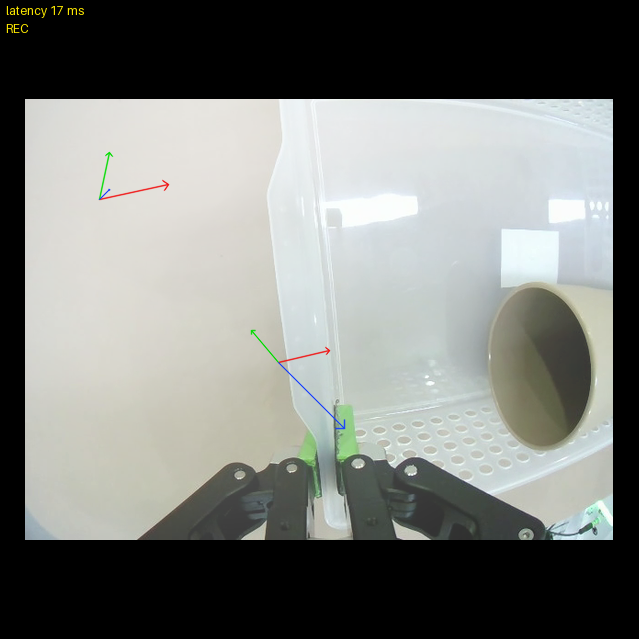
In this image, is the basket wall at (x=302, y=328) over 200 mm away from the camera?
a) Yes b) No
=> b
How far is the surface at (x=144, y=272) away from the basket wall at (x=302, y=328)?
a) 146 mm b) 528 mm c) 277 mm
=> a
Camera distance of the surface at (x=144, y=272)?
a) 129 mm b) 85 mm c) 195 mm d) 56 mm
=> c
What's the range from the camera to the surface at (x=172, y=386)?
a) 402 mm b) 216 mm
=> b
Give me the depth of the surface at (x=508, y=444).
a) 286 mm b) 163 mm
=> b
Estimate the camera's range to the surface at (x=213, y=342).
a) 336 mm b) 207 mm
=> b
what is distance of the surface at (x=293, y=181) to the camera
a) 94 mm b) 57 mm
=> a
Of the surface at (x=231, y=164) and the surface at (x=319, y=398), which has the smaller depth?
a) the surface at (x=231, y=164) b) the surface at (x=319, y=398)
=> b
